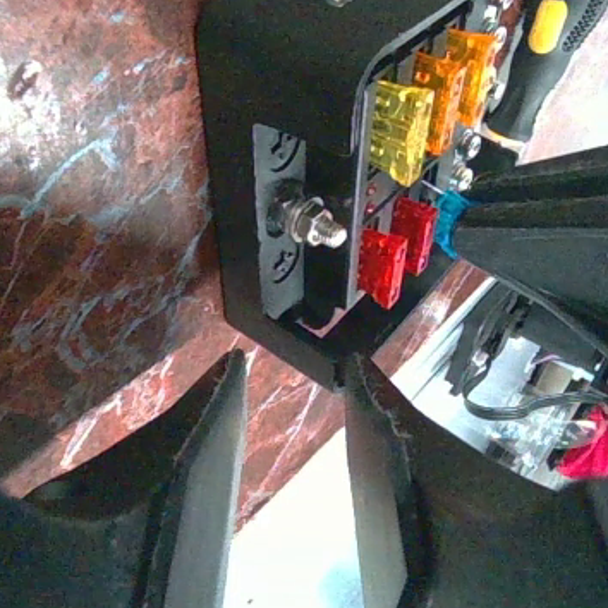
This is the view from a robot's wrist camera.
The lateral offset of the yellow-and-black screwdriver at (557, 26) from the gripper fingertips is nine centimetres right.
The along-axis distance from the fingertips to the yellow-and-black screwdriver at (557, 26) works out to twelve centimetres.
